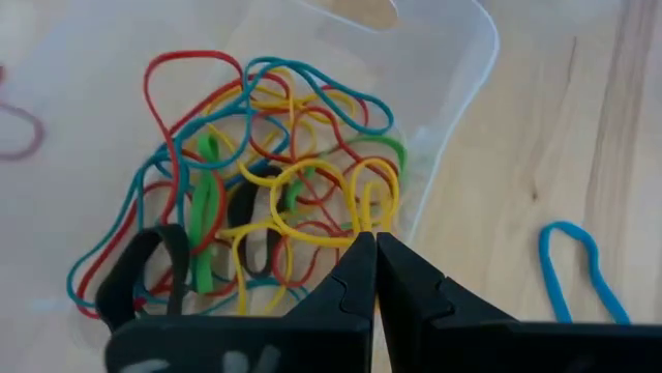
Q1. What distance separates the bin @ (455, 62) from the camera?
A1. 21.5 centimeters.

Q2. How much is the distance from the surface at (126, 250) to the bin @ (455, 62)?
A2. 21.0 centimeters.

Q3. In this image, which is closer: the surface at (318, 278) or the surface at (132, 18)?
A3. The surface at (318, 278).

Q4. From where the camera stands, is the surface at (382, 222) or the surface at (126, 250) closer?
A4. The surface at (126, 250).

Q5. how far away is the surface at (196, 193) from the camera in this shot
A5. 16.3 centimeters.

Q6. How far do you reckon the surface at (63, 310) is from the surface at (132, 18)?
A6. 17.0 centimeters.

